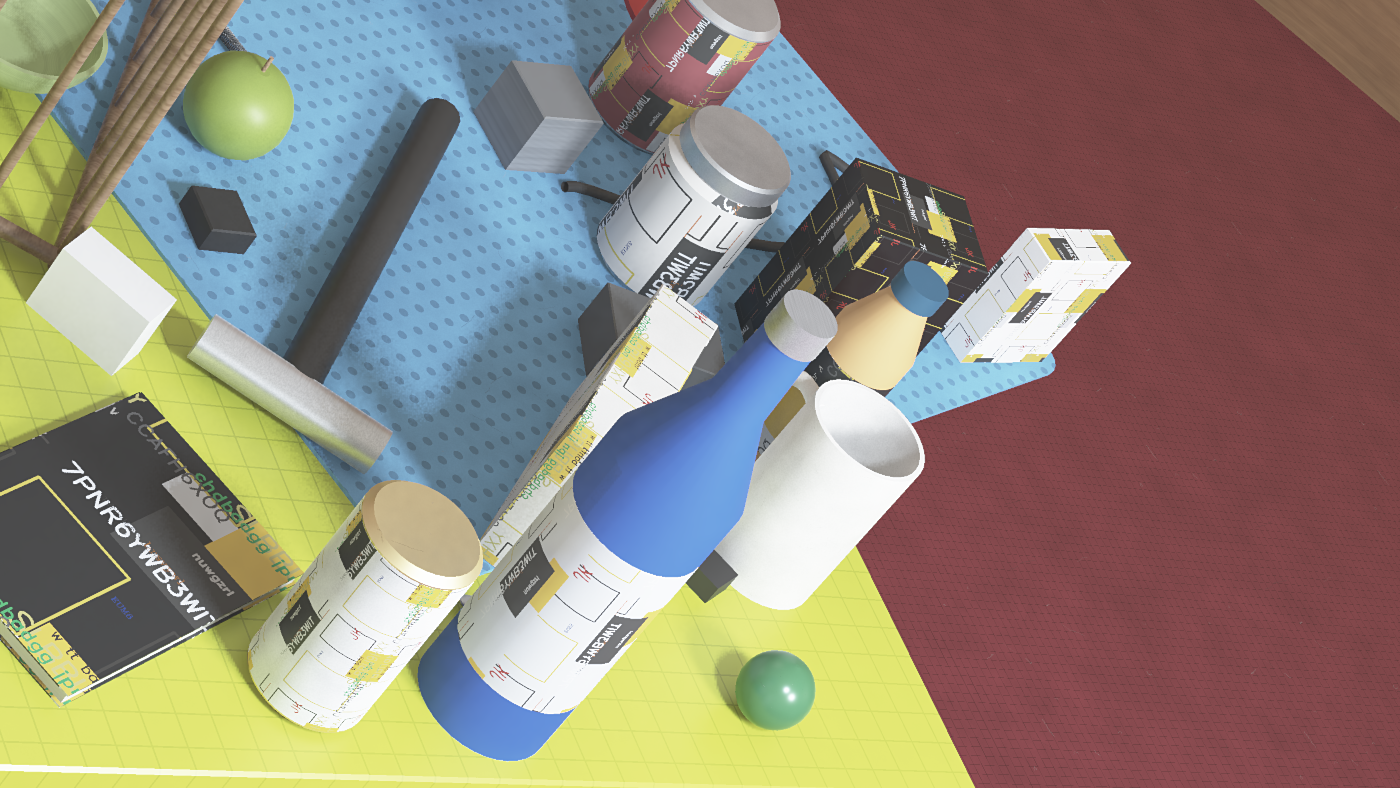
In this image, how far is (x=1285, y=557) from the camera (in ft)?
12.930

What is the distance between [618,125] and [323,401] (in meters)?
0.426

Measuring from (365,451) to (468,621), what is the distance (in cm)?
13.7

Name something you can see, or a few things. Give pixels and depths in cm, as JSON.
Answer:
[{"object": "ball", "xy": [775, 690], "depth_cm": 215.0}, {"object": "can", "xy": [678, 64], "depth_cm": 244.1}]

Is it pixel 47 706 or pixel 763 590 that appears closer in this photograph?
pixel 47 706

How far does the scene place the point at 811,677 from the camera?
2164 millimetres

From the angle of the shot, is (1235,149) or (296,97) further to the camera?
(1235,149)

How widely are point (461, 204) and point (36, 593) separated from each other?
0.498m

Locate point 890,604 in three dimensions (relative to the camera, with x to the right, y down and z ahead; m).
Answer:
(0.164, 0.182, 3.522)

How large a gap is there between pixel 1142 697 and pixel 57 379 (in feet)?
5.812

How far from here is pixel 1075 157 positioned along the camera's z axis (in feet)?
13.906

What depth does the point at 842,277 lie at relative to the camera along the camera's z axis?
7.665 feet

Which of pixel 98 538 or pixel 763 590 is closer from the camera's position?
pixel 98 538

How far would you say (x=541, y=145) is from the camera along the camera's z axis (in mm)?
2385

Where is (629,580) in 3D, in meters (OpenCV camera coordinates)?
(-0.034, 0.090, 1.960)

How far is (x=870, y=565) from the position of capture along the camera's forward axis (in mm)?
3544

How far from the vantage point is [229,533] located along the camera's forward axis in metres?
2.028

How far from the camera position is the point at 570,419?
2.147m
